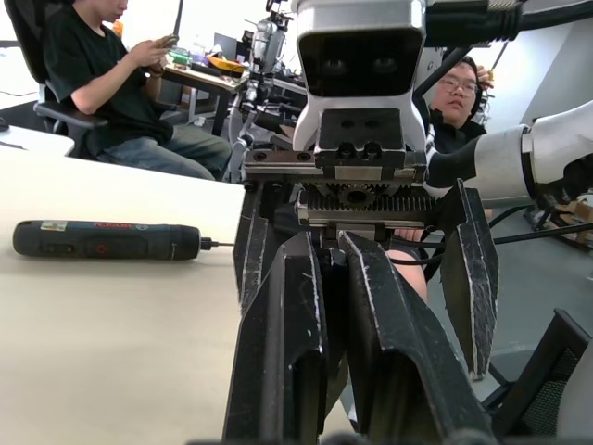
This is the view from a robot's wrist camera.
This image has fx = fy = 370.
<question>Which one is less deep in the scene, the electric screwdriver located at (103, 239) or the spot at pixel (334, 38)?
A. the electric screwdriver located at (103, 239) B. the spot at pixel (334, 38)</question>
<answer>B. the spot at pixel (334, 38)</answer>
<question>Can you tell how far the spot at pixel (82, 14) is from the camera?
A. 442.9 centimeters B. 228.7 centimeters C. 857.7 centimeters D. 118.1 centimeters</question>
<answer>D. 118.1 centimeters</answer>
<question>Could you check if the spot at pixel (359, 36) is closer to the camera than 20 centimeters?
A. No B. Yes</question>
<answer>B. Yes</answer>
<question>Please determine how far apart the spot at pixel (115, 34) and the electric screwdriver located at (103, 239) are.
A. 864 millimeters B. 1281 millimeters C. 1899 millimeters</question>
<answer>B. 1281 millimeters</answer>
